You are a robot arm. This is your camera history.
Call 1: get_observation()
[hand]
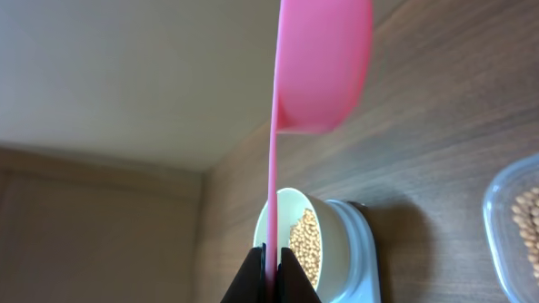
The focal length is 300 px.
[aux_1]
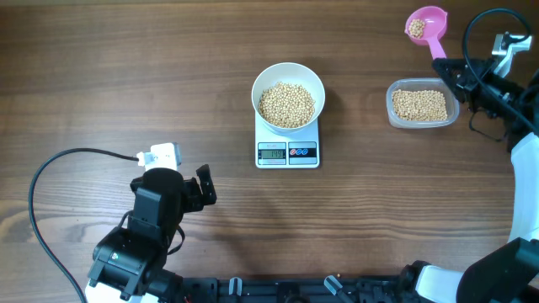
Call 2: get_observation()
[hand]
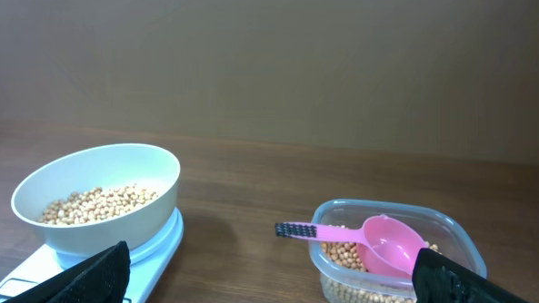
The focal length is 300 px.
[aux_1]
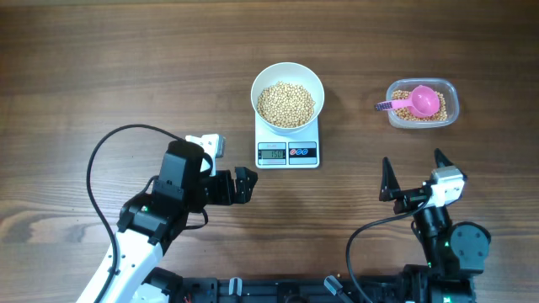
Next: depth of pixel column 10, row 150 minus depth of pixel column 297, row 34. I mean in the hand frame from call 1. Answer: With pixel column 297, row 34 set to zero depth, pixel column 10, row 150 sits at 32.8 in.
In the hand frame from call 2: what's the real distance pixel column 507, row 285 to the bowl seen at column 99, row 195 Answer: The actual distance between pixel column 507, row 285 and the bowl seen at column 99, row 195 is close to 19.8 in.
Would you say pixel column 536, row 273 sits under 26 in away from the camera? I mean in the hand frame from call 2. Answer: yes
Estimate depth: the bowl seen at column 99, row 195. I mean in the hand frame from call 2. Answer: The bowl seen at column 99, row 195 sits 14.9 in from the camera.
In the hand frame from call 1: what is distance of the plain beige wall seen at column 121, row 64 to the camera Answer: The camera is separated from the plain beige wall seen at column 121, row 64 by 22.5 in.
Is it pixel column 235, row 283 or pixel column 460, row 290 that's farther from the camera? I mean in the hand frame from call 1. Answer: Given pixel column 235, row 283 and pixel column 460, row 290, the farther one from the lens is pixel column 460, row 290.
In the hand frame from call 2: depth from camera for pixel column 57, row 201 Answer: The range from the camera to pixel column 57, row 201 is 13.9 in.
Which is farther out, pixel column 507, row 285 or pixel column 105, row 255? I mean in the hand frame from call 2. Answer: Of pixel column 507, row 285 and pixel column 105, row 255, the more distant from the viewpoint is pixel column 507, row 285.
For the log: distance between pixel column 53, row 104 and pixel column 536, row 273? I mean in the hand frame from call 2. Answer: distance from pixel column 53, row 104 to pixel column 536, row 273 is roughly 37.5 in
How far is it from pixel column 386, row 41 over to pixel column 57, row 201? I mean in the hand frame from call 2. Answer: Going straight from pixel column 386, row 41 to pixel column 57, row 201 covers 22.2 in.
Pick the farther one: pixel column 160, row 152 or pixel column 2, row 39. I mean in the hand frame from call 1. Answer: Checking pixel column 160, row 152 against pixel column 2, row 39, the farther from the camera turns out to be pixel column 160, row 152.
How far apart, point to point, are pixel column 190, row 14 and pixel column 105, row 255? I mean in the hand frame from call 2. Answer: The distance of pixel column 190, row 14 from pixel column 105, row 255 is about 22.5 in.
